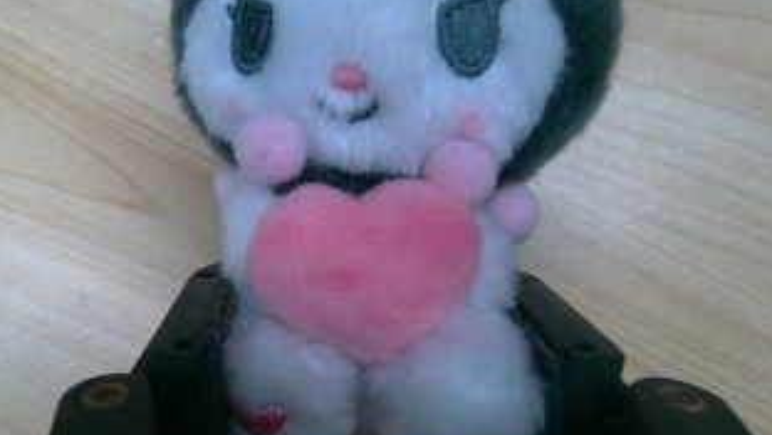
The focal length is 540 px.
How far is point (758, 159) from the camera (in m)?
0.137
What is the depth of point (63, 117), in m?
0.132
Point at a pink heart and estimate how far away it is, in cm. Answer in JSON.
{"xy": [362, 265], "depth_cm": 6.1}
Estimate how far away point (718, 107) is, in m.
0.136
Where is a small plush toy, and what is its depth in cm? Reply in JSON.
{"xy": [384, 100], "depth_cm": 6.2}
